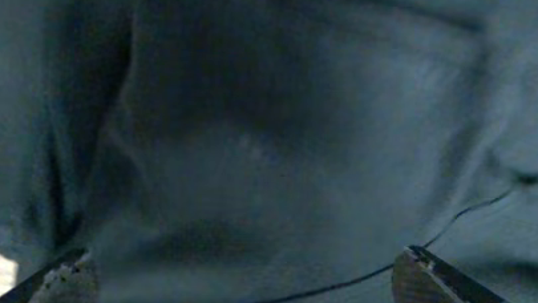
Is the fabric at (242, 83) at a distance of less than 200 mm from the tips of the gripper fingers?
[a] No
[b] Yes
[b] Yes

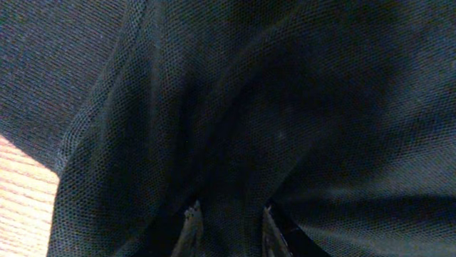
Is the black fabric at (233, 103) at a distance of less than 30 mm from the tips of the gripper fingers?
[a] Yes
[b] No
[b] No

